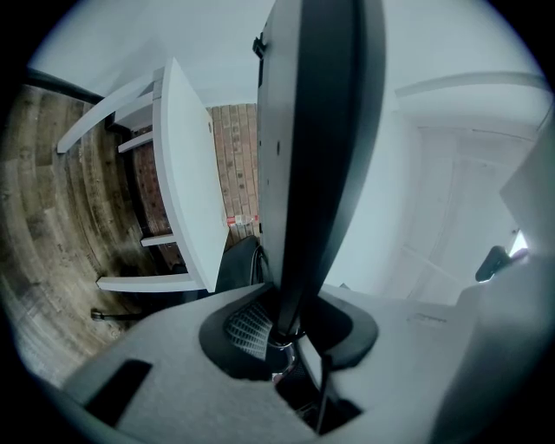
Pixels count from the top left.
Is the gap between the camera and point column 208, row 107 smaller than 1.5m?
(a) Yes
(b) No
(a)
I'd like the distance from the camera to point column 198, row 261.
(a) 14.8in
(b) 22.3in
(a)
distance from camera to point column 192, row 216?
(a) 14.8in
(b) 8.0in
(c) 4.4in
(a)
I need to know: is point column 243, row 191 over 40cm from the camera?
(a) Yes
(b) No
(a)
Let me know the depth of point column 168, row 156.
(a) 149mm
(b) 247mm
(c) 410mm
(b)
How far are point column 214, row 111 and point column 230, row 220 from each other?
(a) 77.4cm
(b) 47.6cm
(a)
